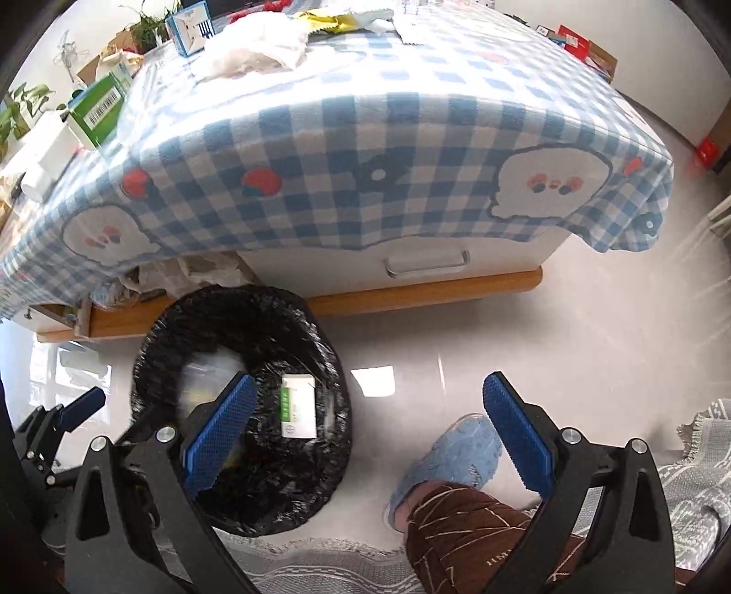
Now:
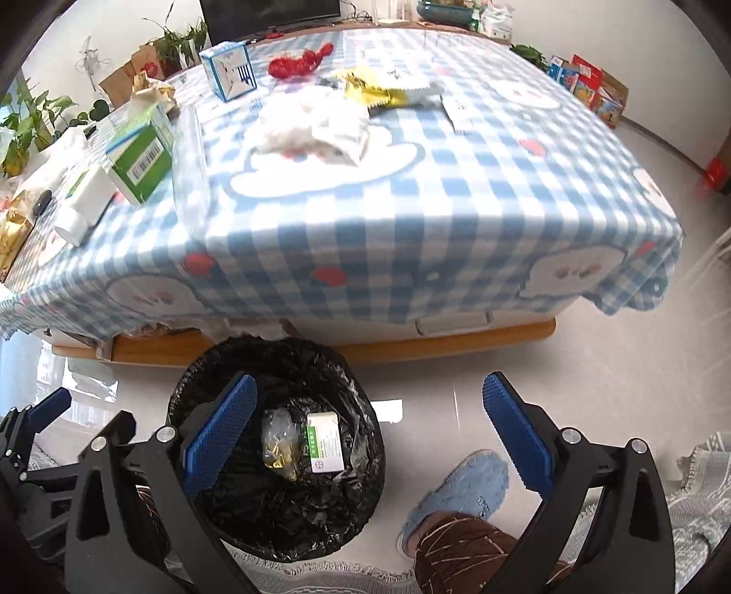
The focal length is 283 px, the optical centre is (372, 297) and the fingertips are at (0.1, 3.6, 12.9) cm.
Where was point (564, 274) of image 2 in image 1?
[540, 187]
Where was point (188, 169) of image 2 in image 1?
[138, 105]
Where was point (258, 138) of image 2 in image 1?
[205, 71]
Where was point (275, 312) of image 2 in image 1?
[218, 240]
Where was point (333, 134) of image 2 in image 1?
[269, 45]
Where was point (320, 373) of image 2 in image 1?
[282, 320]
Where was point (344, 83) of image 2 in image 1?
[296, 19]
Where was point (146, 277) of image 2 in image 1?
[92, 210]
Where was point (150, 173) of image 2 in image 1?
[107, 119]
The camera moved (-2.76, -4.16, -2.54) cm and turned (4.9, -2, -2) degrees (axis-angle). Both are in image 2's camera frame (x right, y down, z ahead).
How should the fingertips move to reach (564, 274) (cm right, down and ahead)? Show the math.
Same point in image 1: (540, 187)
Lens distortion: too large to triangulate
Estimated depth ≈ 18.9 cm
Right of the camera ≈ 15.4 cm
Down from the camera ≈ -1.8 cm
From the fingertips = (right, down, depth) - fingertips = (15.4, -1.8, 18.9) - (0.1, 3.6, 12.9) = (15.3, -5.4, 6.0) cm
Would the fingertips close on that exact spot? no
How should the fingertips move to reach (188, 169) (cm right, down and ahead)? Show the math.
Same point in image 1: (138, 105)
Lens distortion: too large to triangulate
Estimated depth ≈ 14.3 cm
Right of the camera ≈ -12.2 cm
Down from the camera ≈ -8.5 cm
From the fingertips = (right, down, depth) - fingertips = (-12.2, -8.5, 14.3) - (0.1, 3.6, 12.9) = (-12.3, -12.1, 1.4) cm
Would the fingertips close on that exact spot? no
